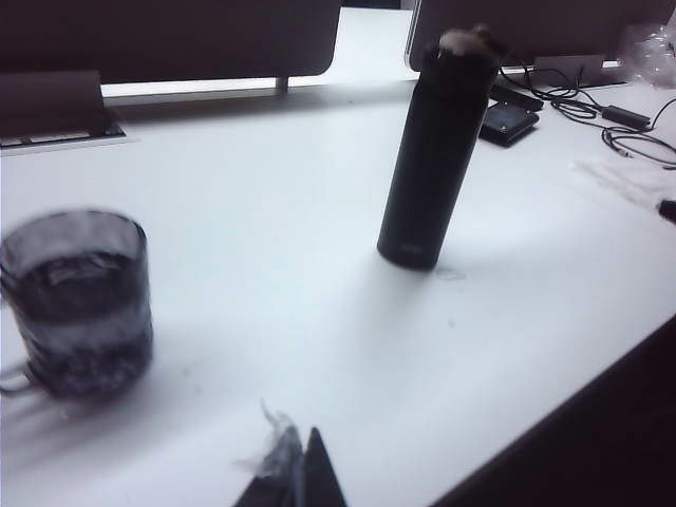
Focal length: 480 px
<question>Tell me how far it is between the point at (580, 134) and the point at (94, 399). Answer in metres. Digits only.</question>
<answer>0.931</answer>
<question>What is the true 3D distance from the point at (262, 106) to the point at (426, 149)? Answer in metres. Digits only.</question>
<answer>0.459</answer>
<question>the depth at the point at (580, 134)? Answer in metres. Digits only.</question>
<answer>0.930</answer>
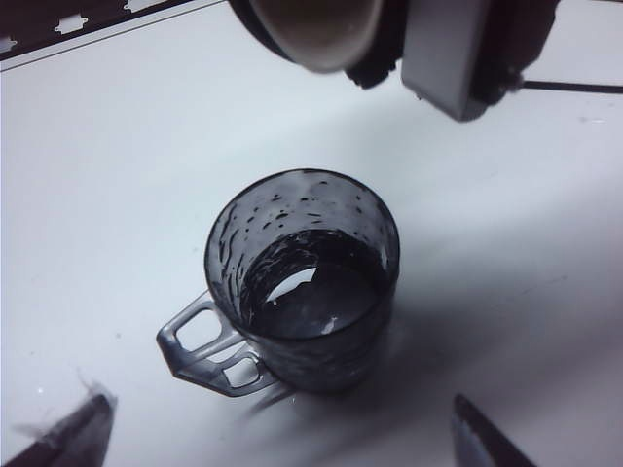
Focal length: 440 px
<question>Tell me how far it is between the point at (239, 304) and the point at (349, 171). Answer in metres. Digits only.</question>
<answer>0.143</answer>
<question>What is the true 3D distance from the point at (228, 286) to the point at (497, 132)? Answer in metres. Digits only.</question>
<answer>0.228</answer>
<question>the depth at the point at (239, 304)? Answer in metres. Digits only.</question>
<answer>0.201</answer>
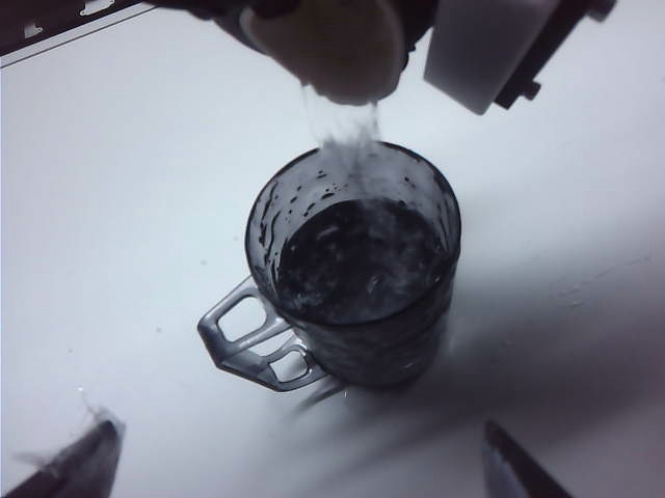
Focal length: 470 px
<question>Tell me how far it is between the point at (574, 467) and the point at (160, 144). Answer in metres. Digits only.</question>
<answer>0.309</answer>
<question>What is the true 3D distance from the point at (171, 248) to the point at (120, 36)? Answer in metres. Digits only.</question>
<answer>0.226</answer>
<question>the depth at the point at (356, 23)? Answer in metres. Digits only.</question>
<answer>0.121</answer>
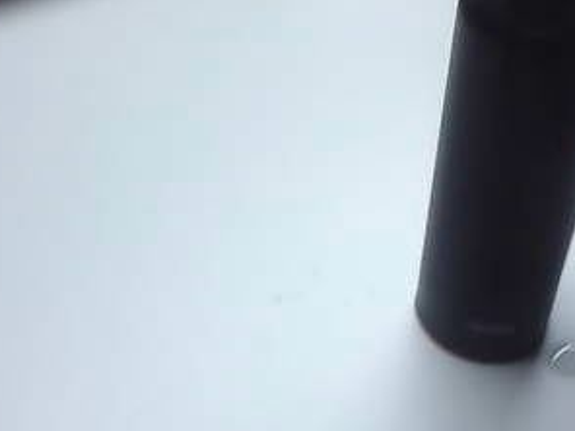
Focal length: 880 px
<question>Tell me how far it is between the point at (195, 241) and the point at (276, 305). Answer in metres. Digits only.</question>
<answer>0.059</answer>
<question>What is the true 3D distance from the point at (177, 398) to the point at (212, 251)? Answer in metres. Digits only.</question>
<answer>0.087</answer>
<question>the depth at the point at (8, 41)? Answer in metres. Digits only.</question>
<answer>0.582</answer>
